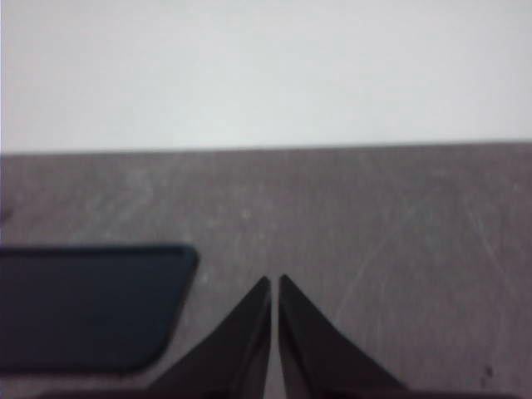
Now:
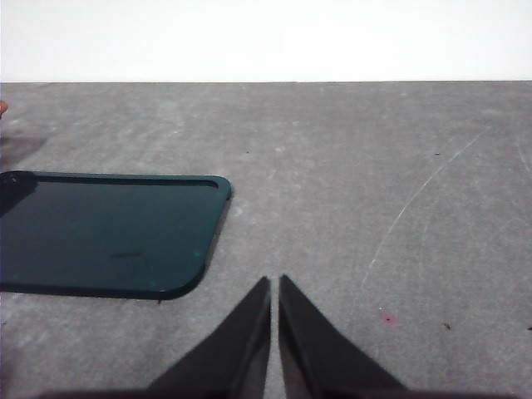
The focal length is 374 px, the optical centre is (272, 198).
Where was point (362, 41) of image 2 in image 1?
[321, 111]
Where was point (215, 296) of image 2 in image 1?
hidden
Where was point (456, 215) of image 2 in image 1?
[411, 273]
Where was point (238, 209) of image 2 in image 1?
[203, 276]
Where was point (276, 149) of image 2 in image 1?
[242, 214]
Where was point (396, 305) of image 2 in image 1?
hidden
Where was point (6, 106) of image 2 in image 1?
out of view
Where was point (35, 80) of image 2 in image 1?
[5, 151]
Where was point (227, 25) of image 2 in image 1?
[195, 98]
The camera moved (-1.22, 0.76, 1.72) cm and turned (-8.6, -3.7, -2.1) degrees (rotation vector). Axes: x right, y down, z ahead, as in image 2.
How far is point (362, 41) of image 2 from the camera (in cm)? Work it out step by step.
Match in image 1: (321, 111)
Lens distortion: small
With the camera's turn undone = (321, 111) rotated by (8.6, 3.7, 2.1) degrees = (353, 50)
Disparity in x = 353 - 362 = -9 px, too small to triangulate
Depth by eye ≈ 63.6 cm
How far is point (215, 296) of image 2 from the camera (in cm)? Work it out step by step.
Match in image 1: hidden, so can't triangulate
Depth by eye ≈ 27.0 cm
